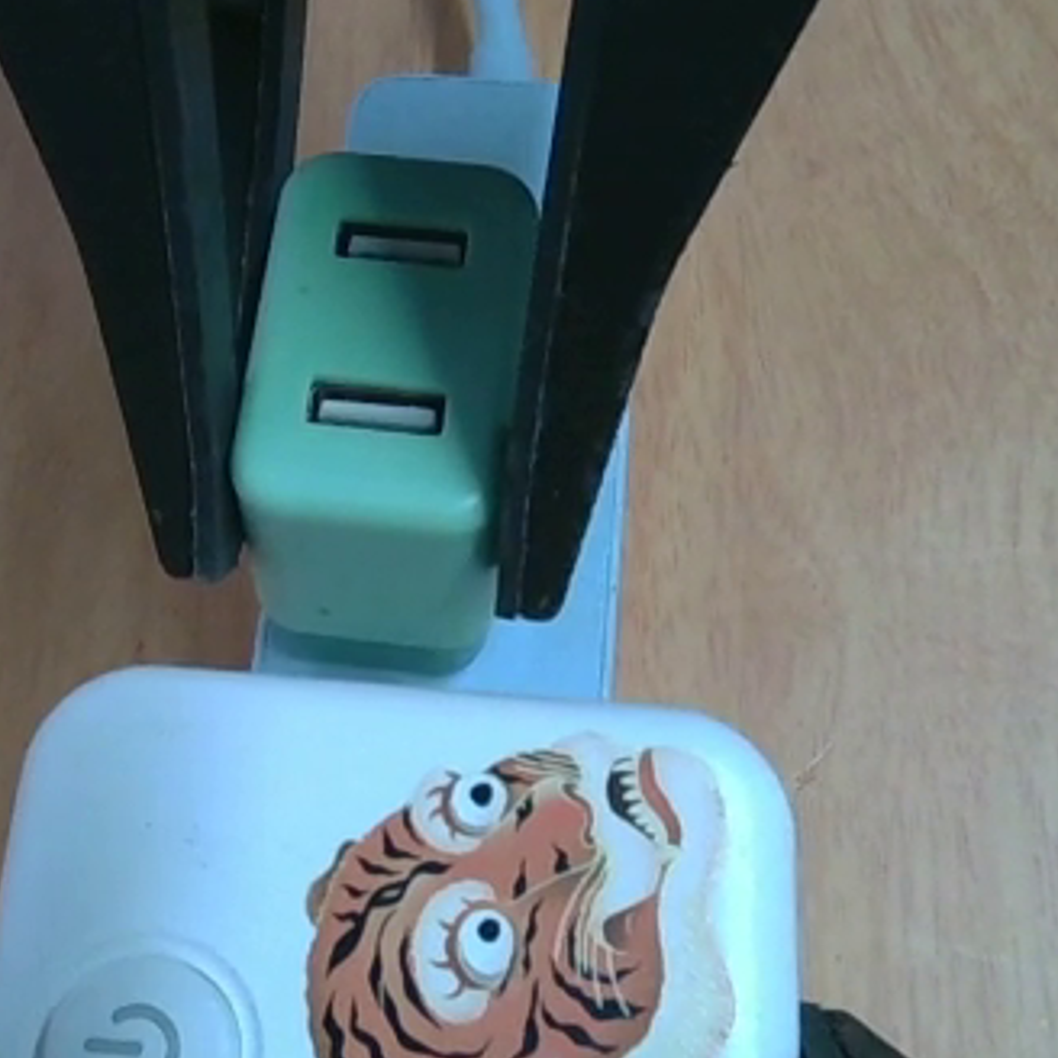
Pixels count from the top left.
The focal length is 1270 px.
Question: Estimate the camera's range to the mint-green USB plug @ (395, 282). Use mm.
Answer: 109mm

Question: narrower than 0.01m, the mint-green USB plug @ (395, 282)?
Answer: No

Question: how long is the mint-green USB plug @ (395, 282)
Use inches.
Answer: 1.8in

